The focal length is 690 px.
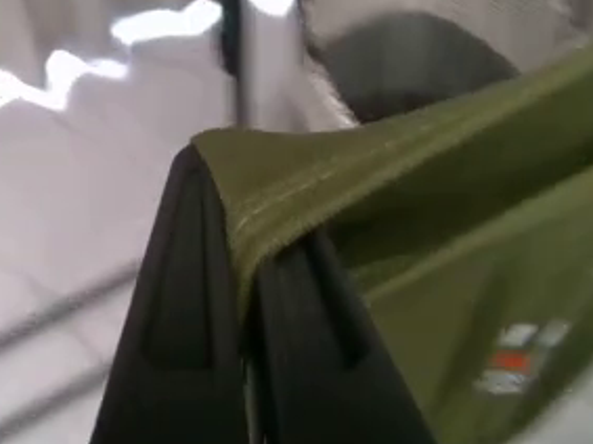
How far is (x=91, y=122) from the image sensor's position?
4.496 ft

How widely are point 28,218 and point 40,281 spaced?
0.144m

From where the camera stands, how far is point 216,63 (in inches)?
58.95

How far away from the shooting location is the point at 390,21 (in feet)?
3.812

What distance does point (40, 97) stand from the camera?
1383 millimetres

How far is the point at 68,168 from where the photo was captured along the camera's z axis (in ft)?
4.265

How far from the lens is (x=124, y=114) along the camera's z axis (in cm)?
139.4

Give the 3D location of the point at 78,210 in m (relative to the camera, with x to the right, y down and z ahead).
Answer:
(-0.409, -0.020, 1.248)

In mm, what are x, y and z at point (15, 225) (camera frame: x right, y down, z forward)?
(-523, 9, 1217)

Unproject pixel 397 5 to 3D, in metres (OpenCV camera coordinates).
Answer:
(0.163, -0.356, 1.145)

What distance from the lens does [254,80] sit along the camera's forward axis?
1.478 m

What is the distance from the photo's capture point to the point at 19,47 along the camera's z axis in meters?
1.294

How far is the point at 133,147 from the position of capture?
1.345 metres
